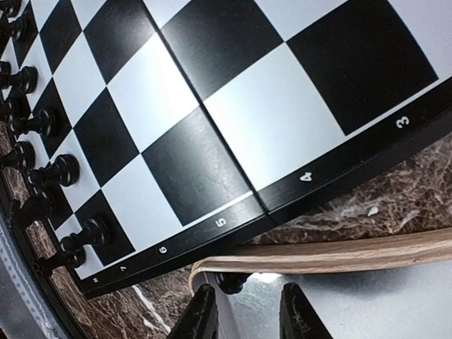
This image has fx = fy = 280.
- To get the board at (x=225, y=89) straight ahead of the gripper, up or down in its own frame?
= up
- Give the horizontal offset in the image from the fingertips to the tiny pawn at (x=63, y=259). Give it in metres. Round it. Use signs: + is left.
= 0.10
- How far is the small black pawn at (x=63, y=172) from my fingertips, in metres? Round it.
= 0.10
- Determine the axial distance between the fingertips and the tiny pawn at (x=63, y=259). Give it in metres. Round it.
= 0.02
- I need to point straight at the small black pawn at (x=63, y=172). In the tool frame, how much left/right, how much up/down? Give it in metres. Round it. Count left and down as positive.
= [0.09, -0.03]
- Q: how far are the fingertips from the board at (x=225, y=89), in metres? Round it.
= 0.07
